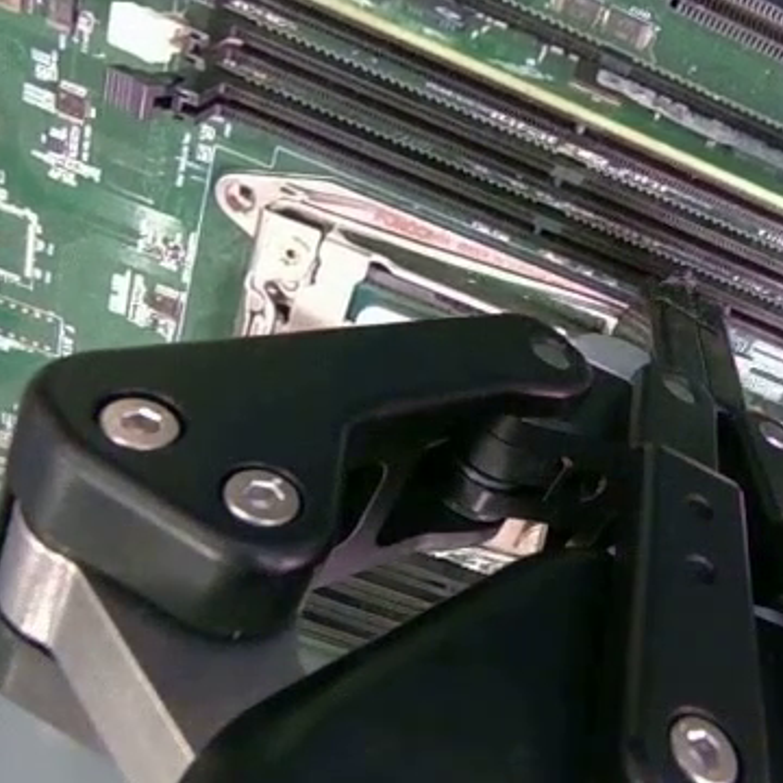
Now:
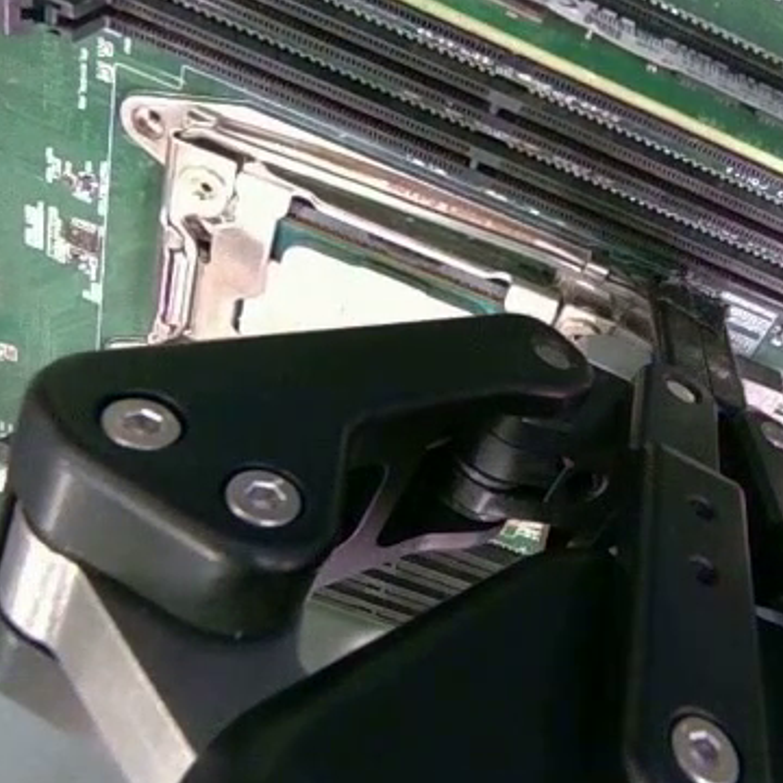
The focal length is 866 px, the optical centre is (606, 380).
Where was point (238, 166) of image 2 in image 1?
[322, 234]
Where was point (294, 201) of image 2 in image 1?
[371, 266]
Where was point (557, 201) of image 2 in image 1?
[610, 262]
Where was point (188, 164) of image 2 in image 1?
[275, 233]
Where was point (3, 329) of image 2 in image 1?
hidden
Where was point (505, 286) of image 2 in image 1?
hidden
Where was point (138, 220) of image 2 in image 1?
[219, 286]
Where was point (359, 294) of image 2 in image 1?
hidden
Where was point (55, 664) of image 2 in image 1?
on the gripper
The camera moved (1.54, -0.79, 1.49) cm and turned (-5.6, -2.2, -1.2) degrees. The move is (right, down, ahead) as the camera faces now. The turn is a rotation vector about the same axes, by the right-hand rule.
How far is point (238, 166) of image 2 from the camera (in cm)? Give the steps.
Match in image 1: (322, 234)
Lens distortion: small
With the camera's turn undone = (322, 234) rotated by (5.6, 2.2, 1.2) degrees = (357, 142)
Shift in x = 357 - 238 = 119 px
Pixels from centre = 357 - 606 = -249 px
Depth = (focal length * move right - pixels from centre * move ahead) / shift = (866 * 1.54 - (-249) * 1.49) / 119 = (1333.64 - (-371.01)) / 119 = 1704.65 / 119 = 14.3 cm
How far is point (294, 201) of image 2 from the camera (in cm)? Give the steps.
Match in image 1: (371, 266)
Lens distortion: small
With the camera's turn undone = (371, 266) rotated by (5.6, 2.2, 1.2) degrees = (406, 175)
Shift in x = 406 - 294 = 112 px
Pixels from centre = 406 - 606 = -200 px
Depth = (focal length * move right - pixels from centre * move ahead) / shift = (866 * 1.54 - (-200) * 1.49) / 112 = (1333.64 - (-298)) / 112 = 1631.64 / 112 = 14.6 cm
